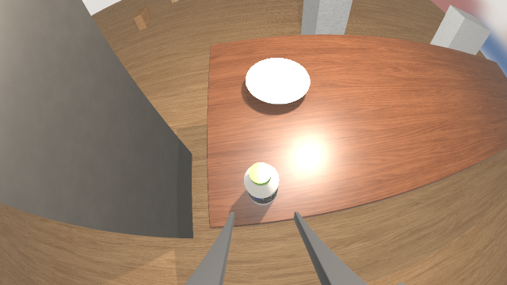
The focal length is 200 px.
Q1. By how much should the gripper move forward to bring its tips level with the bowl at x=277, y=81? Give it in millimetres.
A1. 354 millimetres

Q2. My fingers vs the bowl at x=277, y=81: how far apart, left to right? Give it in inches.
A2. 2.1 inches to the right

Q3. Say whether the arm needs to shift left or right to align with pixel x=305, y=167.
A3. right

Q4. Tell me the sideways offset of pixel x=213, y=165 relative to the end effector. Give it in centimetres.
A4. 8.8 centimetres to the left

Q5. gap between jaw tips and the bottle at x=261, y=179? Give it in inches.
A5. 4.7 inches

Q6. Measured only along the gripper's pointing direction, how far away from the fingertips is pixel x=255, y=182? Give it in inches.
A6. 4.6 inches

